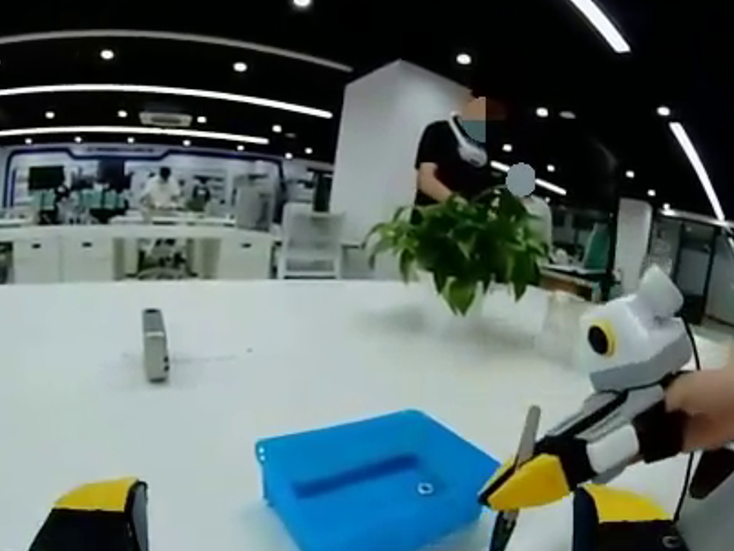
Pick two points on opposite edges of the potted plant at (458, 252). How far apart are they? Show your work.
Real span ≈ 23.2 cm
Edge pixels: (447, 199), (470, 308)
Apparent span = √((470 - 447)² + (308 - 199)²) = 111 px
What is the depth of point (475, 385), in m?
0.571
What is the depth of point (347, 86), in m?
3.727
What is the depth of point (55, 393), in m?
0.351
